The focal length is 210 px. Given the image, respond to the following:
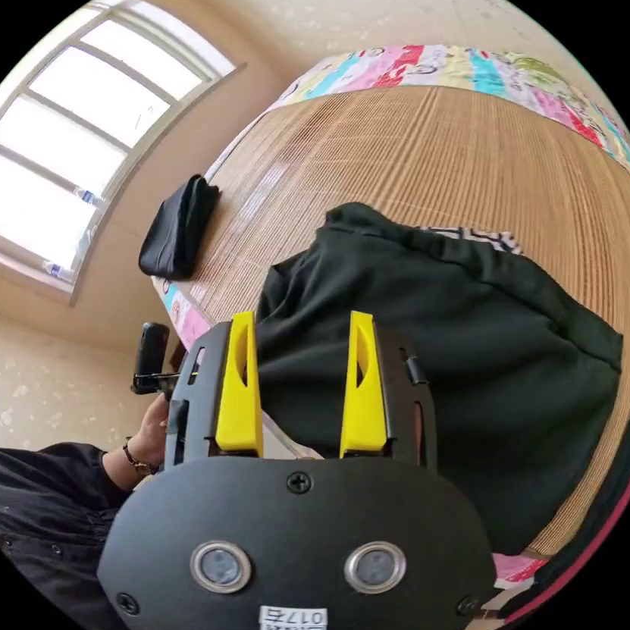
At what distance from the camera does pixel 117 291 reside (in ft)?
3.77

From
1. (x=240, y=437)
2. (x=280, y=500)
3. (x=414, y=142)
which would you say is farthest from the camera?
(x=414, y=142)

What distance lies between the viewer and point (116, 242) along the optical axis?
39.98 inches

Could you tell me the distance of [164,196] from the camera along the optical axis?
111.6 centimetres

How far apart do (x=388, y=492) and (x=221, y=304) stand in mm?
443

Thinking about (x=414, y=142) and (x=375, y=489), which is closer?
(x=375, y=489)

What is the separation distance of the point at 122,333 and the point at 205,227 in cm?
146.5

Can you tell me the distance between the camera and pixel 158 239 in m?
0.61

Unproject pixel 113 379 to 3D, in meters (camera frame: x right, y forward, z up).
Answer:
(-1.508, 1.104, -0.480)

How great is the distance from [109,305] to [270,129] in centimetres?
160.7

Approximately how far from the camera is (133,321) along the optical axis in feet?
4.38

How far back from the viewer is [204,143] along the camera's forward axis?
3.652ft

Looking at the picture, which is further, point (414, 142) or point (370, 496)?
point (414, 142)

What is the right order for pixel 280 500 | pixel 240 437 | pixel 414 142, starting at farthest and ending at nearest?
pixel 414 142, pixel 240 437, pixel 280 500

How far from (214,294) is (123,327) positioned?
5.117 ft

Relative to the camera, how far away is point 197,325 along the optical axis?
44.6 centimetres

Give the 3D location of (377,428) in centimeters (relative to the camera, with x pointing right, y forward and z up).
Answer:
(2.2, 6.5, -3.8)

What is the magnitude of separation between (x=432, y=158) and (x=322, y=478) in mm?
448

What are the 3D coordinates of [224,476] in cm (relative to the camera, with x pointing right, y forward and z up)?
(-2.3, 4.2, -4.2)

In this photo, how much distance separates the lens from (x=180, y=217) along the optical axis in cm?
51.2

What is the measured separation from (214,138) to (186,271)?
53.68 inches

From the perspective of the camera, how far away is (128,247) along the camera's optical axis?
1.09 metres
